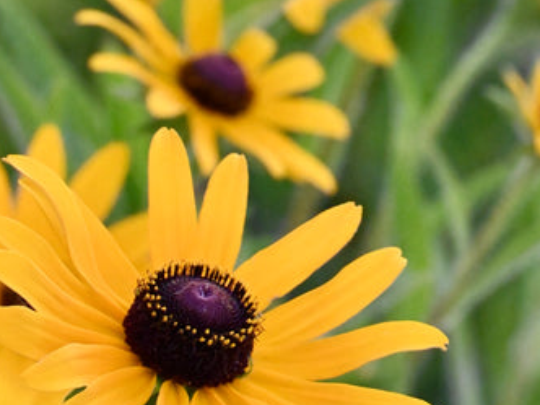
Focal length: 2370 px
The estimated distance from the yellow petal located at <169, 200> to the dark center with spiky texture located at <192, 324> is 2.0 cm.
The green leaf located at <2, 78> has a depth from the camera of 44.4 cm.
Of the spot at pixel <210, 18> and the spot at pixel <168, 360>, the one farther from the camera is the spot at pixel <210, 18>.
